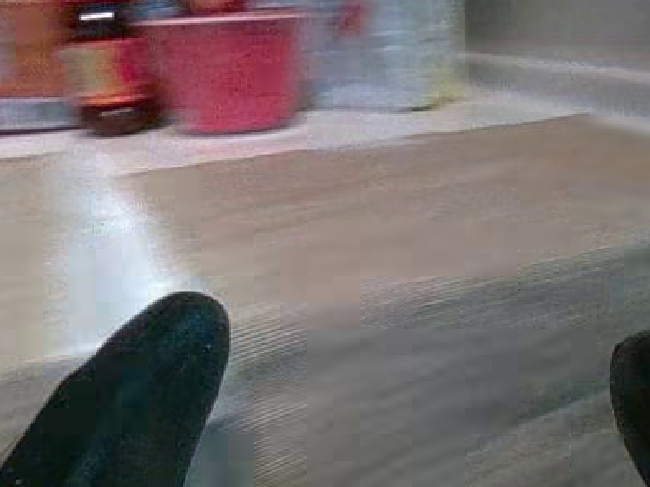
more remote of point <86, 7> and point <114, 246> - point <86, 7>
range point <78, 299> to point <527, 362> - 163 mm
more remote of point <492, 441> and point <146, 357> - point <492, 441>
range to point <527, 362> - 247 mm
point <78, 299> depth estimate - 237 mm
Distance (point <146, 357>, point <114, 246>) - 219 mm
